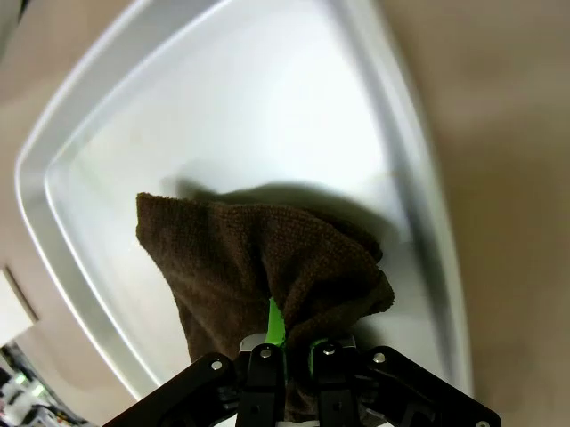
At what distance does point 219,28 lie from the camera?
4.94 inches

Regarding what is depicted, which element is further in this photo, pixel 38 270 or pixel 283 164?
pixel 38 270

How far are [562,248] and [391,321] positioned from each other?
0.094 m

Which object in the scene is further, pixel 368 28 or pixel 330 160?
pixel 330 160

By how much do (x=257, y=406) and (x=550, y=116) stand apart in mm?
144

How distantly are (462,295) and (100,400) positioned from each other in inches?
22.95

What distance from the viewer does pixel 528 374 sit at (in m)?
0.135

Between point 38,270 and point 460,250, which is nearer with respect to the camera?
point 460,250

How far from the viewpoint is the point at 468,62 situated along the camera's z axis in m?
0.098

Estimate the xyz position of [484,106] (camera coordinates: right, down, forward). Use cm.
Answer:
(7.6, -4.3, 10.2)

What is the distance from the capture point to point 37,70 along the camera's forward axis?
183 millimetres

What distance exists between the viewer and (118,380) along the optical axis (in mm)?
341

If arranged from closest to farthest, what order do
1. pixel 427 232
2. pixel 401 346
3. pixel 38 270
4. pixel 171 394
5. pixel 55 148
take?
pixel 171 394 < pixel 427 232 < pixel 401 346 < pixel 55 148 < pixel 38 270

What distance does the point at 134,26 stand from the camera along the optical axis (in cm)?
12.4

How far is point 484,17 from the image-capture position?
0.088 meters

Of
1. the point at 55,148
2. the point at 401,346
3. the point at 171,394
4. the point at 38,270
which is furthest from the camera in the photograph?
the point at 38,270

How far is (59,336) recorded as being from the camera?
380 mm

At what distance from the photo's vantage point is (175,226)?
0.464 ft

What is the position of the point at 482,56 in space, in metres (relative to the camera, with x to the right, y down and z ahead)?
(0.074, -0.061, 0.095)

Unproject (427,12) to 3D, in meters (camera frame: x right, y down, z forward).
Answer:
(0.054, -0.078, 0.096)

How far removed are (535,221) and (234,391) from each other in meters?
0.135

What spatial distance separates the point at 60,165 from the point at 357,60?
226 millimetres

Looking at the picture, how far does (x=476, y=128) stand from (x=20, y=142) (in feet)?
1.147
